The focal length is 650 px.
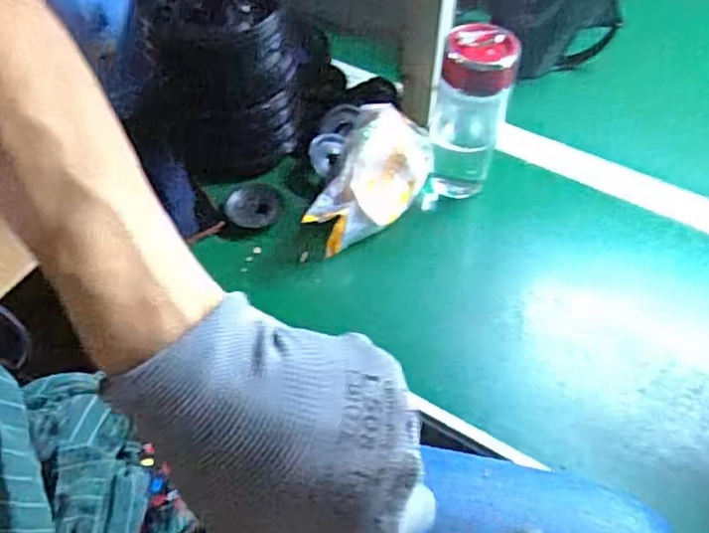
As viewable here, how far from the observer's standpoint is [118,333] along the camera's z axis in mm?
226

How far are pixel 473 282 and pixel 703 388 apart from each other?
0.731ft

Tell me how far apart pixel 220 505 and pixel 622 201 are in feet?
2.04

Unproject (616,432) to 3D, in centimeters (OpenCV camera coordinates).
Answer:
(22.0, 13.9, 54.8)

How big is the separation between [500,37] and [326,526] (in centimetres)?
48.6

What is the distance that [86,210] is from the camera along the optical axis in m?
0.24

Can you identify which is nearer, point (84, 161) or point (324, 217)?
point (84, 161)

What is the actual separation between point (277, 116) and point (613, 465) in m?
0.46

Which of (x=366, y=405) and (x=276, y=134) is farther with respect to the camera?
(x=276, y=134)

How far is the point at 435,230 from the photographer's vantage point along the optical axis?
0.69 m

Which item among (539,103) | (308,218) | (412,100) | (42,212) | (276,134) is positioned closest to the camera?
(42,212)

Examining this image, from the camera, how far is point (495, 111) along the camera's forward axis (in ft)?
2.04

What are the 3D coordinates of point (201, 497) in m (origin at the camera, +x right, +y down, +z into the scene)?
(-0.058, 0.087, 0.244)

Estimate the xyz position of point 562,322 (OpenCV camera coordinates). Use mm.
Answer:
(198, 53, 618)

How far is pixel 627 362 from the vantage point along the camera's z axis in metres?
0.59

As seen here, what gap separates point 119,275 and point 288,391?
7.3 centimetres

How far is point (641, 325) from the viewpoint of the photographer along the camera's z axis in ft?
2.02

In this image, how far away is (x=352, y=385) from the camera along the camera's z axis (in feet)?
0.81

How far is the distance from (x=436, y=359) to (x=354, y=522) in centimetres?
35.6

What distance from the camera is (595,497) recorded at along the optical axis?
1.432ft

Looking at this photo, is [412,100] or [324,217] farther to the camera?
[412,100]

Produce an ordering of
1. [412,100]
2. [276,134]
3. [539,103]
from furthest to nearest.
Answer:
[539,103] > [412,100] > [276,134]

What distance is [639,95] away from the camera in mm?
905
